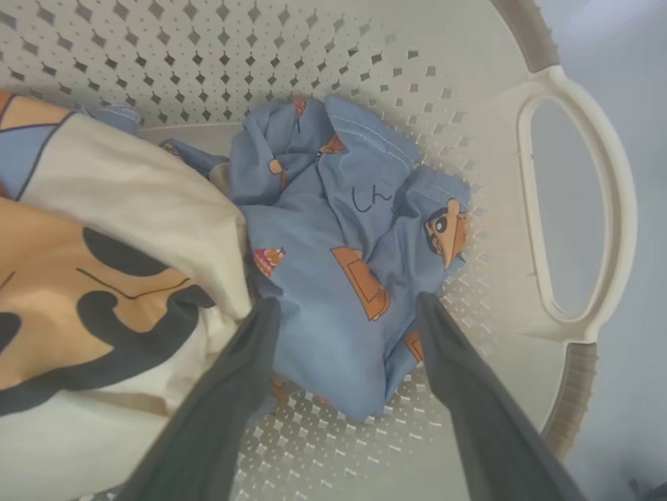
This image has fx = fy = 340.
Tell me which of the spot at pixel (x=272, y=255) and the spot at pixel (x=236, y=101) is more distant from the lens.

the spot at pixel (x=236, y=101)

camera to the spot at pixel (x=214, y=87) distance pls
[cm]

18.5 cm

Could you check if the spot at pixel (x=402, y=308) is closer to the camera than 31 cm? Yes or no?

yes

